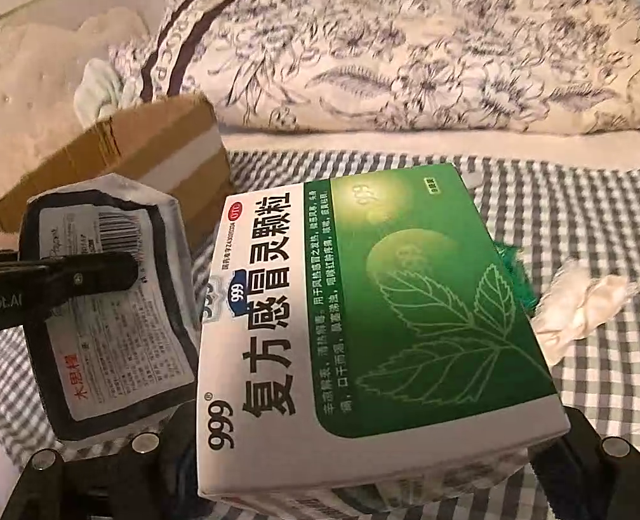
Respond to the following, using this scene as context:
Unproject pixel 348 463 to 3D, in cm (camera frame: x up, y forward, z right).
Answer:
(-3.8, 6.6, 0.4)

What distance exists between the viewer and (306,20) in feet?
1.952

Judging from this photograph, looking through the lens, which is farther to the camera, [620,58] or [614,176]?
[620,58]

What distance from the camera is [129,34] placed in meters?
1.504

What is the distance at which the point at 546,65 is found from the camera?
456 mm

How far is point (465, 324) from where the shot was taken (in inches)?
3.12

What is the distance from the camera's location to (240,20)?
62.4cm

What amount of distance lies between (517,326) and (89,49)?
192.4cm

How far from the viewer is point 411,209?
103 mm

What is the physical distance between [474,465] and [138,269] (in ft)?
0.580

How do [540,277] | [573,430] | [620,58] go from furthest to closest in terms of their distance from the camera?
[620,58], [540,277], [573,430]

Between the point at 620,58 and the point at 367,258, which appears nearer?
the point at 367,258

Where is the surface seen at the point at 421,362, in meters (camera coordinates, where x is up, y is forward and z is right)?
(-0.021, 0.076, 0.020)

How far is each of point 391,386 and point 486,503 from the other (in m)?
0.183

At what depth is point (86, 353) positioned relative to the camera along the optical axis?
154 millimetres

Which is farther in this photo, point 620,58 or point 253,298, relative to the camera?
point 620,58

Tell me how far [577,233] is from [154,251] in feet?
1.184

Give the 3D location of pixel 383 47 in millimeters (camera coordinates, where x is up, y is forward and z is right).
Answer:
(332, 541, 88)

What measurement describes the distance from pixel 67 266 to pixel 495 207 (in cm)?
38.9

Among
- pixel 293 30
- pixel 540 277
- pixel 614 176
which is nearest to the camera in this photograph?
pixel 540 277

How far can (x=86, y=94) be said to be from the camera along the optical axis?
0.809 meters

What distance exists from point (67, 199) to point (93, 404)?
97 millimetres

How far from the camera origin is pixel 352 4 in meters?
0.596
